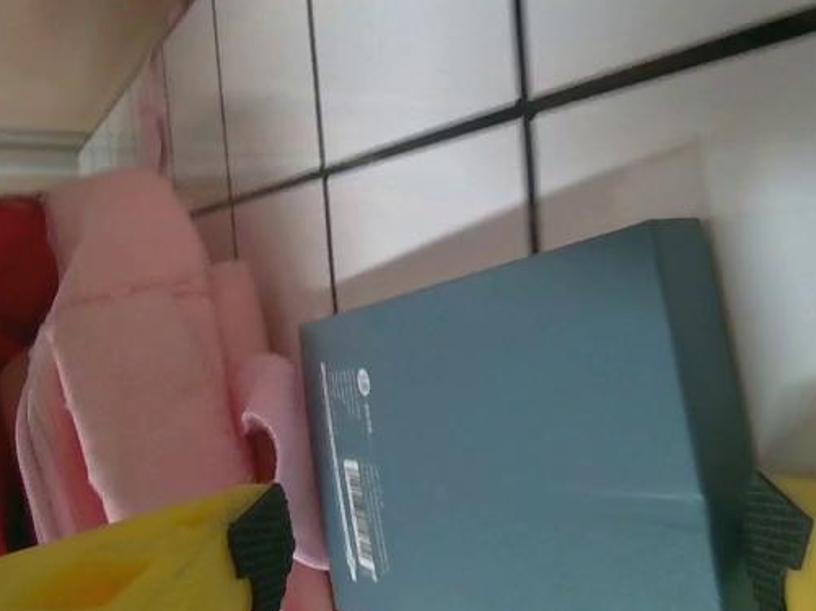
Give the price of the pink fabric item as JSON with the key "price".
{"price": "cannot tell from the photo"}
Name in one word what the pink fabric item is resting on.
Tiles
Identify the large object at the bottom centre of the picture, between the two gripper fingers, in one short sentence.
It is a flat, dark teal box with a barcode printed on it.
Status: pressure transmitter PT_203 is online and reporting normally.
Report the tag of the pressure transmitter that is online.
The tag is PT_203.
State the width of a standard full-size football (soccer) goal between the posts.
7.32 metres (8 yards)
